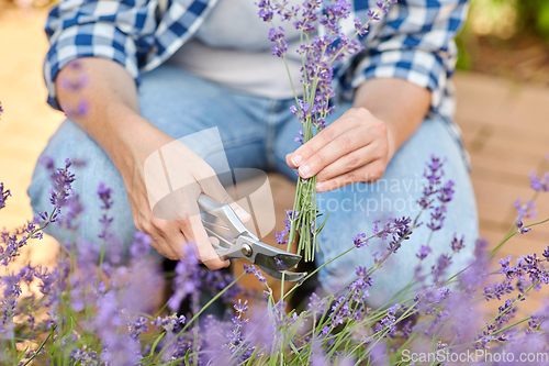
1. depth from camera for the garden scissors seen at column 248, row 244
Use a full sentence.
The garden scissors seen at column 248, row 244 sits 74.6 cm from the camera.
